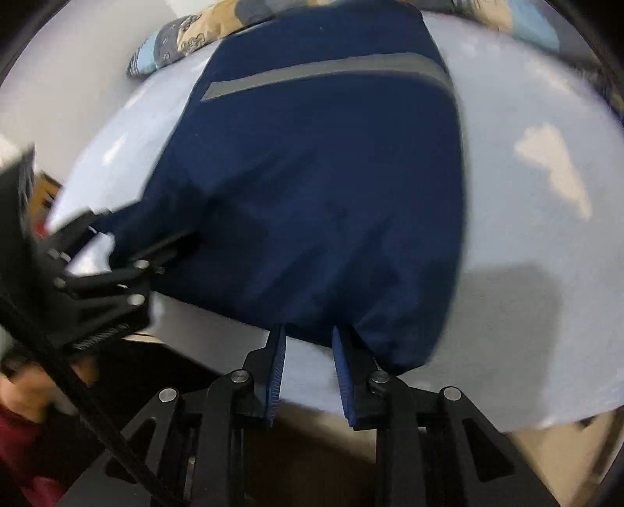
[request] Check which of the surface at (x=330, y=377) and the surface at (x=225, y=227) is farther from the camera.
[reply] The surface at (x=225, y=227) is the more distant one.
[request] what is distance of the surface at (x=249, y=234) to the camera
Give it in cm. Roughly is fine.
[reply] Roughly 15 cm.
[request] Tell me the distance from the viewpoint to the surface at (x=339, y=254). Give it in cm. Roughly is fine.
[reply] Looks like 13 cm.
[request] Checking: how far is the surface at (x=249, y=234) from the surface at (x=225, y=227), in cm? Roughly is fine.
[reply] Approximately 2 cm.
[request] Give the depth of the surface at (x=153, y=159) relative to the camera. Give it in cm. Roughly is fine.
[reply] Looks like 25 cm.
[request] How far would I have to move to get from the surface at (x=330, y=377) to the surface at (x=121, y=233) in a straight line, in cm? Roughly is fine.
[reply] Roughly 18 cm in a straight line.
